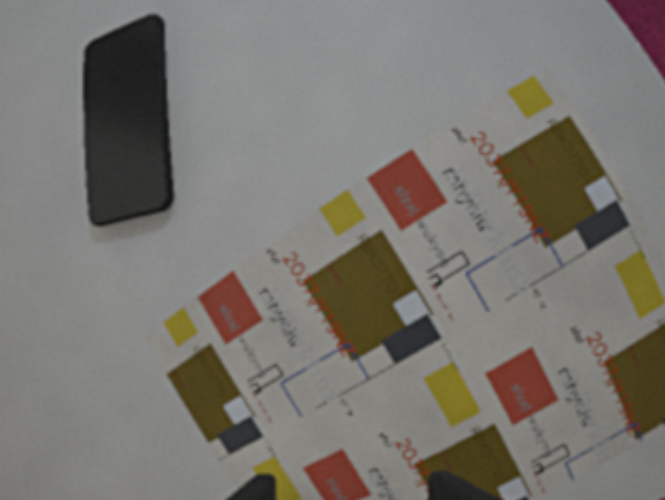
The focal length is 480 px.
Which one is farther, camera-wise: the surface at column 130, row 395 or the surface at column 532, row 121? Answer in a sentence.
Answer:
The surface at column 130, row 395 is more distant.
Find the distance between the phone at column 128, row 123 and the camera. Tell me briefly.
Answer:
Estimated at 29 cm.
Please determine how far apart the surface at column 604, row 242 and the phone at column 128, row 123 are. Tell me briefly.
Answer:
Approximately 30 cm.
